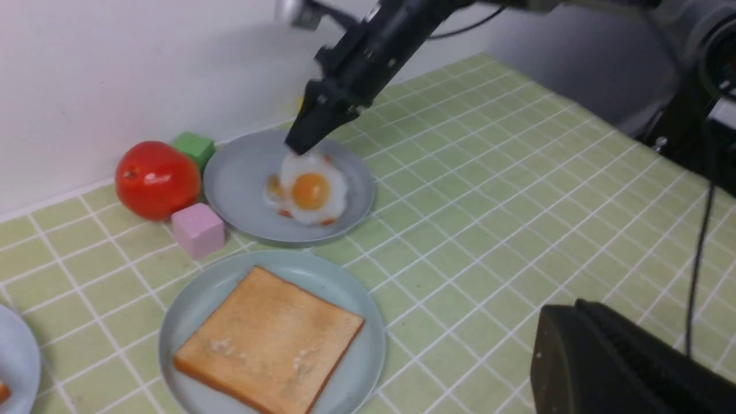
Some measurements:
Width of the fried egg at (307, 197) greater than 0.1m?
no

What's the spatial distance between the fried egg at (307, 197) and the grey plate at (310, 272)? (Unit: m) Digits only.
0.083

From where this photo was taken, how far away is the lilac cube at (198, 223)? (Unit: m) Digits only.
0.498

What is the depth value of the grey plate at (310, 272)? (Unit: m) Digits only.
0.511

